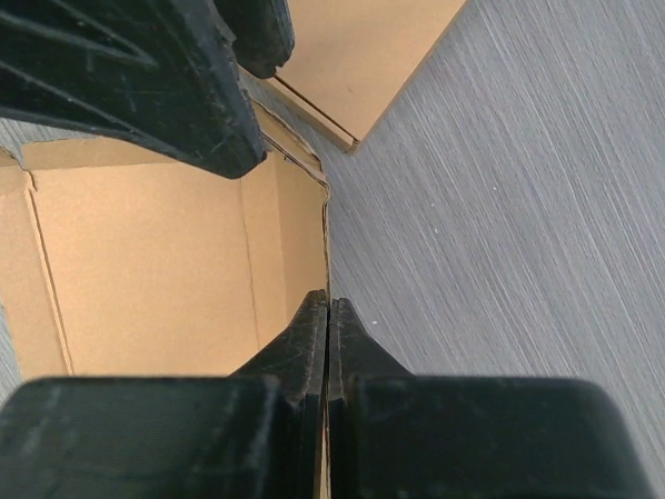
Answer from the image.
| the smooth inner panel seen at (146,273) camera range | 11.8 in |
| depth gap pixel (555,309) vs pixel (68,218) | 3.5 in |
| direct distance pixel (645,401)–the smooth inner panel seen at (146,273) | 17.7 in |
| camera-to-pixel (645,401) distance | 15.7 in |
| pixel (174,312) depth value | 12.1 in |
